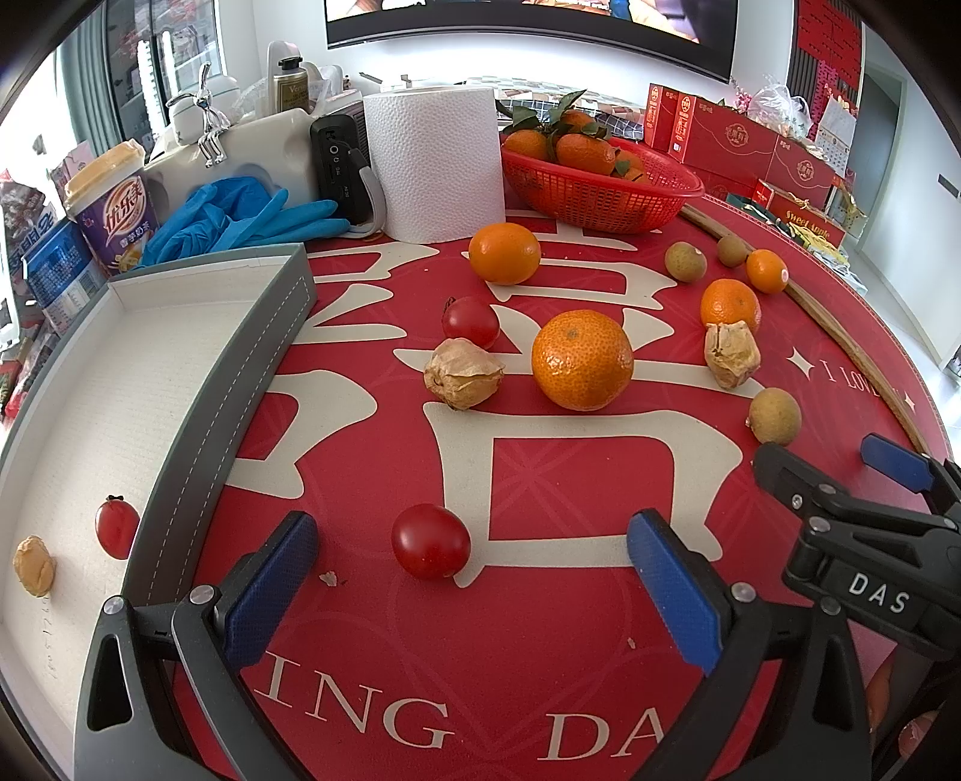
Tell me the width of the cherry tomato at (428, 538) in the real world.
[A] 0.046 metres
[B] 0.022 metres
[B]

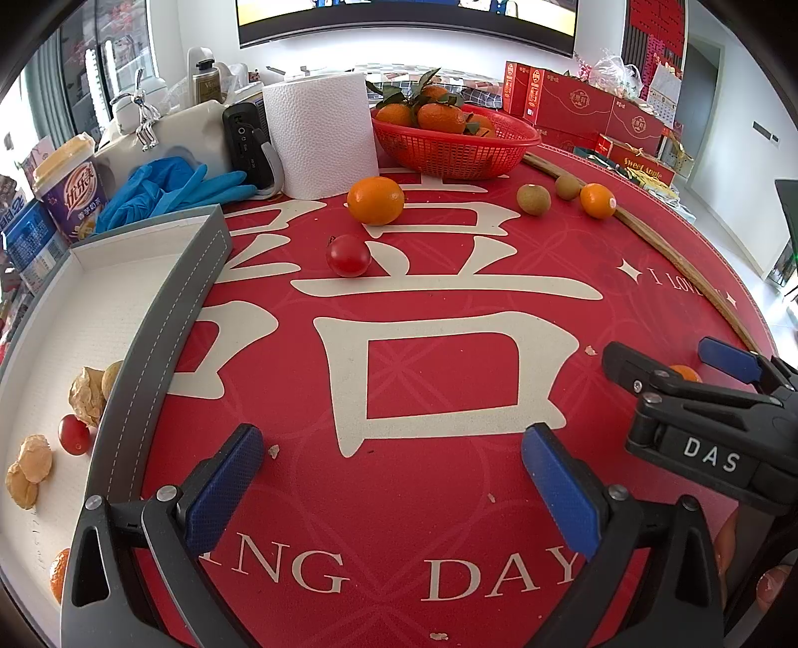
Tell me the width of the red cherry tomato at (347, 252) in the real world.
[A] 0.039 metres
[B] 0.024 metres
[B]

